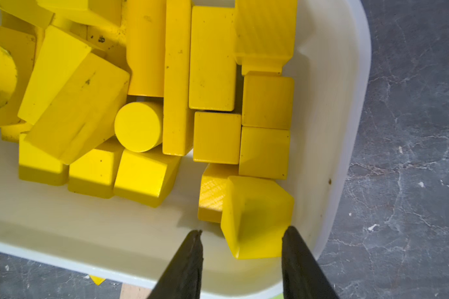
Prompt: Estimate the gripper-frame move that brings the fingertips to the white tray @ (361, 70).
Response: right: 0.053 m, up: 0.064 m, forward: 0.034 m

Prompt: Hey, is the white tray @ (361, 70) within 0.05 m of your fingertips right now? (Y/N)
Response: N

